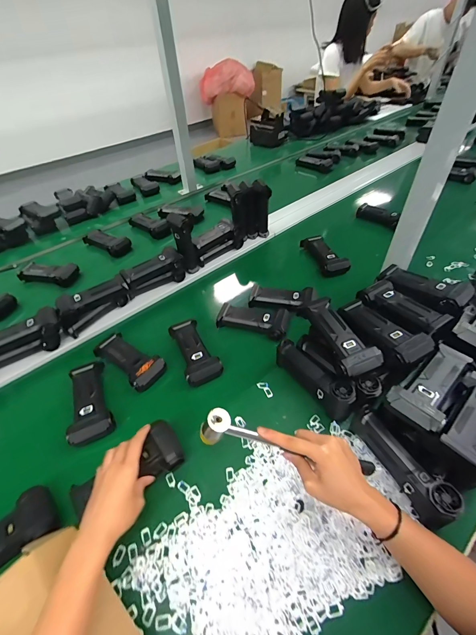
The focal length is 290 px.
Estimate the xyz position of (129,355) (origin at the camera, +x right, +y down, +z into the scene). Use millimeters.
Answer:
(-226, 78, 603)

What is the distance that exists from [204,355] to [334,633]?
0.413 m

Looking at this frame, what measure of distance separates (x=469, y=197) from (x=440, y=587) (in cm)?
109.2

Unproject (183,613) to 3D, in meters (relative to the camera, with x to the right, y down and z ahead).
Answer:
(-0.064, 0.348, 0.341)

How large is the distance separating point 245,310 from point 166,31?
0.857 meters

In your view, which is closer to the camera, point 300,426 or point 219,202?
point 300,426

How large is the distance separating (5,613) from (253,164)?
1.776m

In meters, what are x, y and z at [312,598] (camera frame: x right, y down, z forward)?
(0.088, 0.332, 0.343)

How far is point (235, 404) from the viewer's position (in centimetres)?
52.1

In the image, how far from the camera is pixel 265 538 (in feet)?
1.256

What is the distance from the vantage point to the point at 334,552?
14.52 inches

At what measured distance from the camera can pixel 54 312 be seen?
0.635 meters

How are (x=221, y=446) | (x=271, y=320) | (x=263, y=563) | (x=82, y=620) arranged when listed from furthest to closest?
(x=271, y=320) → (x=221, y=446) → (x=263, y=563) → (x=82, y=620)

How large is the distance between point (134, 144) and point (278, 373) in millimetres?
2067

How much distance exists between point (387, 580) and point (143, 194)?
1.301m

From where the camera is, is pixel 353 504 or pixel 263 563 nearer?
pixel 353 504

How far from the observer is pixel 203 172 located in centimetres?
129.4

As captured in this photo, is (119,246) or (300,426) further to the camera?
(119,246)

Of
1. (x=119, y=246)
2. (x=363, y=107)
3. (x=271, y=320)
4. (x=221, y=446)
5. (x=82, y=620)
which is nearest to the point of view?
(x=82, y=620)

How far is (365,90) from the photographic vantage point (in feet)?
7.201

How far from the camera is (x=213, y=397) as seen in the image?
1.759 feet

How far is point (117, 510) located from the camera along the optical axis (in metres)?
0.348

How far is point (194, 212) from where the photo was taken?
3.332 feet
